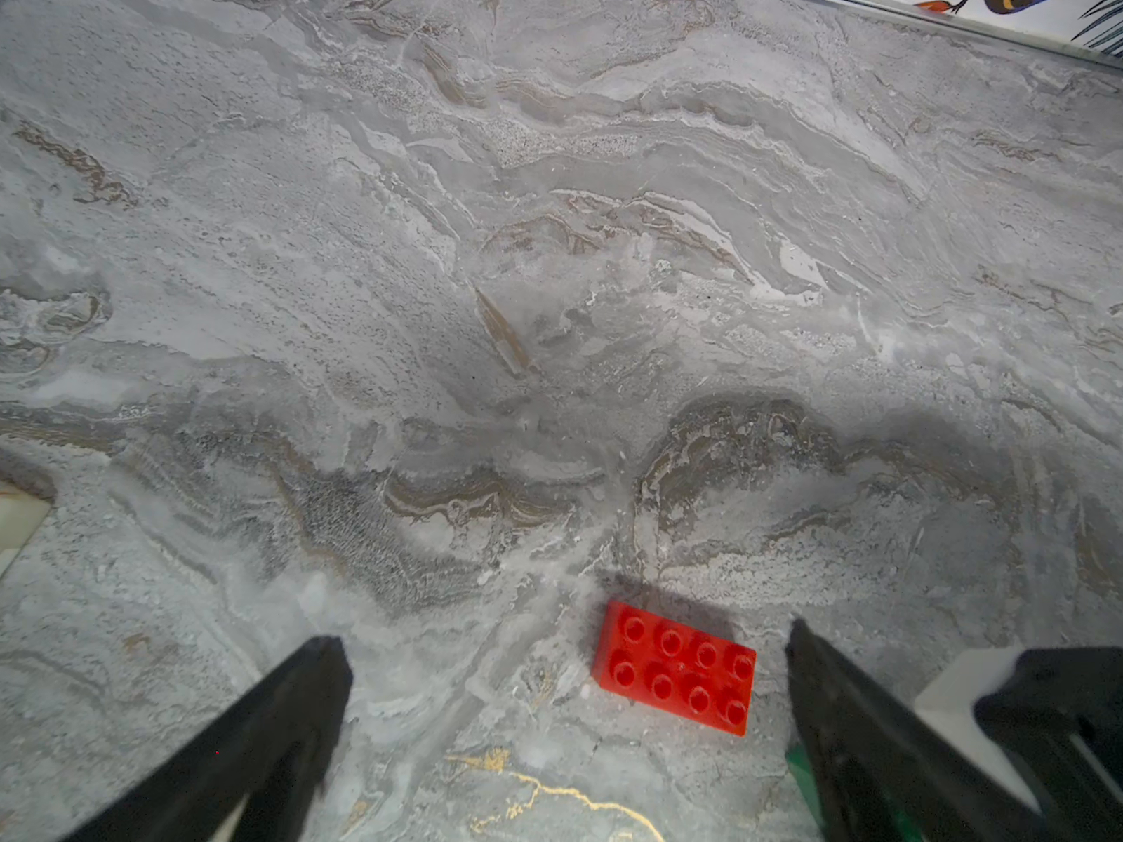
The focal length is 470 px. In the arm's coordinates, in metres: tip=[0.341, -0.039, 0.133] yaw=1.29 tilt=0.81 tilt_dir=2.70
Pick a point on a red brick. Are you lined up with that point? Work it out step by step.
Red brick: at (676, 666)
Going straight down, the gripper lands at: (522, 614)
Gap right in the picture ≈ 0.064 m
Gap up in the picture ≈ -0.019 m
Picture right, in the arm's axes = (cos(yaw), sin(yaw)) = (cos(1.29), sin(1.29)) = (0.277, 0.961)
Picture up, in the arm's axes = (-sin(yaw), cos(yaw)) = (-0.961, 0.277)
Move = gap right × picture right + gap up × picture up = 0.064 × (0.277, 0.961) + (-0.019) × (-0.961, 0.277) = (0.036, 0.056) m
New position = tip + move = (0.341, -0.039) + (0.036, 0.056) = (0.377, 0.017) m
Distance to move = √(0.036² + 0.056²) = 0.067 m
Lined up (within 0.02 m)? 0.067 ≥ 0.02, so no
